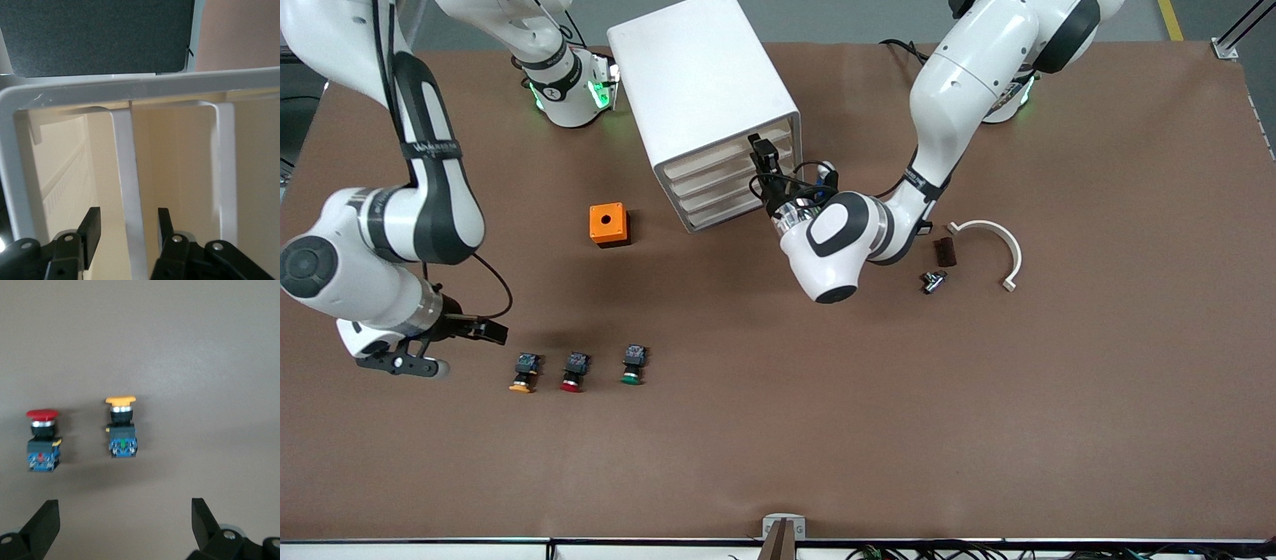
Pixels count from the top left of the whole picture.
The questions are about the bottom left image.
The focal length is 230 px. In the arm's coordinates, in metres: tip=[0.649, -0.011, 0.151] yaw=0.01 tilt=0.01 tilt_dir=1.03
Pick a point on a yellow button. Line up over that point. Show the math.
Yellow button: at (122, 429)
Where the gripper would land: (130, 456)
Offset right in the image ≈ -0.010 m
Offset up in the image ≈ 0.036 m
Image right, in the arm's axes = (cos(yaw), sin(yaw)) = (cos(0.01), sin(0.01)) = (1.000, 0.010)
Image up, in the arm's axes = (-sin(yaw), cos(yaw)) = (-0.010, 1.000)
Move = offset right × image right + offset up × image up = -0.010 × (1.000, 0.010) + 0.036 × (-0.010, 1.000) = (-0.010, 0.036) m
New position = tip + move = (0.649, -0.011) + (-0.010, 0.036) = (0.639, 0.025) m
Length of the move = √((-0.010)² + 0.036²) = 0.037 m
Lined up before moving (within 0.02 m)? 0.037 ≥ 0.02, so no
